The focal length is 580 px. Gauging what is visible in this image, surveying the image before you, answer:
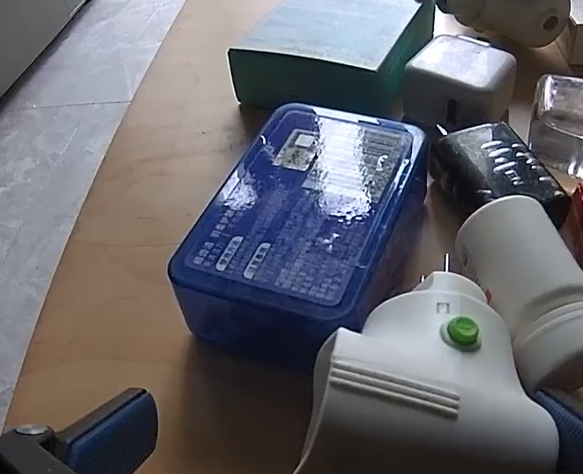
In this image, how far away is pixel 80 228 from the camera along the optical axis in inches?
8.98

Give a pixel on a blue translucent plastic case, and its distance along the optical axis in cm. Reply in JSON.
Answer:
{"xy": [302, 229], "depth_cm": 16.8}

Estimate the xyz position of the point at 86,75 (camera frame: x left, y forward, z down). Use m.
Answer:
(0.400, 1.042, -0.312)

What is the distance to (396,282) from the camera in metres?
0.184

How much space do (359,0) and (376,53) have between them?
0.054m

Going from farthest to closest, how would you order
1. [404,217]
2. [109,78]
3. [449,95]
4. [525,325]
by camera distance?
[109,78]
[449,95]
[404,217]
[525,325]

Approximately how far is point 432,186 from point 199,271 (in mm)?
99

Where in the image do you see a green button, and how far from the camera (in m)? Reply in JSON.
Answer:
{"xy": [463, 330], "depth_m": 0.125}

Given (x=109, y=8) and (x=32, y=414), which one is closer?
(x=32, y=414)

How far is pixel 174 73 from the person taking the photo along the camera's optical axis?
11.78 inches

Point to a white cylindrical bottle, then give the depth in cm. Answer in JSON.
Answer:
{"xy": [527, 275], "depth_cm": 15.1}

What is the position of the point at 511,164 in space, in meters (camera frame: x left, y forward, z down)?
(-0.078, 0.194, -0.027)

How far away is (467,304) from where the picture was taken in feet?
0.446

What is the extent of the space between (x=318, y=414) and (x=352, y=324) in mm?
43

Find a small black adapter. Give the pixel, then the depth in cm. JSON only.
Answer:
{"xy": [496, 171], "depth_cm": 19.2}

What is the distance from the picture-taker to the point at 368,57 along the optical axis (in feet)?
0.753

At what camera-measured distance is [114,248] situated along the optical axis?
0.716ft

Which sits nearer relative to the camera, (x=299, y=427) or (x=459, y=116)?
(x=299, y=427)

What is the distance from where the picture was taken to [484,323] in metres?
0.132

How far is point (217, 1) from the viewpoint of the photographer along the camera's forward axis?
0.356 meters

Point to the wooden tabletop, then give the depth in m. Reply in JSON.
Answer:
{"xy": [162, 167], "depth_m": 0.247}

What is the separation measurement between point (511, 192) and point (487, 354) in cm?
7.9
